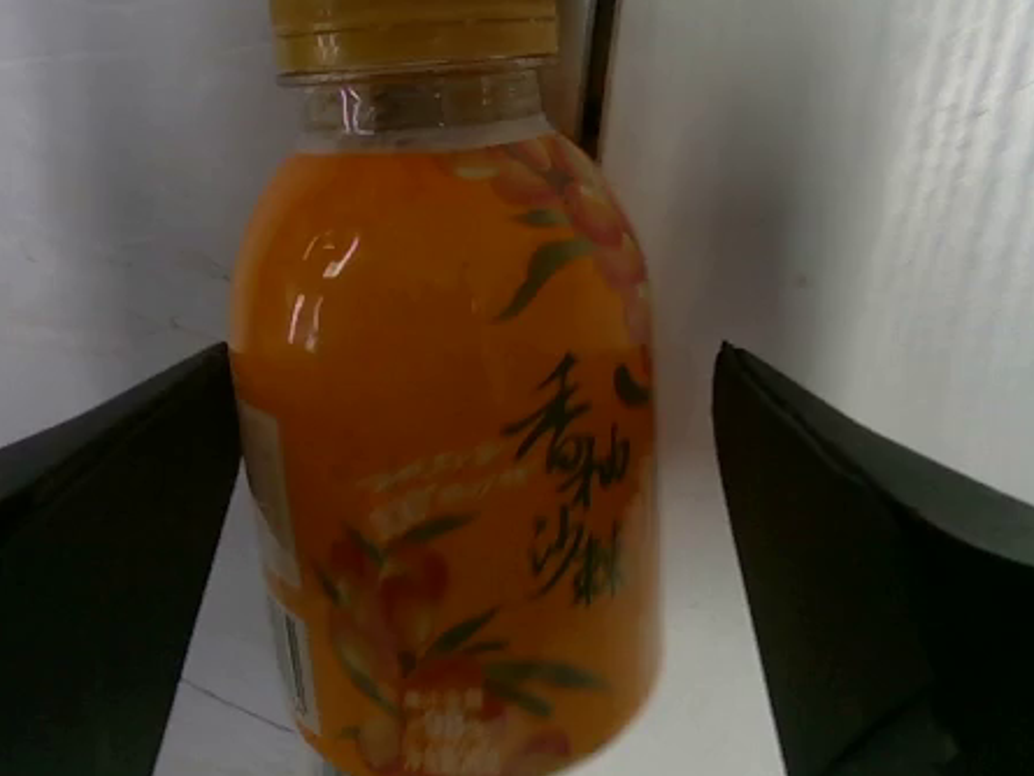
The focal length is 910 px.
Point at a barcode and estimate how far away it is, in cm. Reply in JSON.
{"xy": [293, 647], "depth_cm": 11.3}
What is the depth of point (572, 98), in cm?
14.8
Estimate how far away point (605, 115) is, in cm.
14.8
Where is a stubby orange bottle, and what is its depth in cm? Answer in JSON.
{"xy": [442, 331], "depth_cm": 9.7}
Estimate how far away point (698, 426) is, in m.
0.164
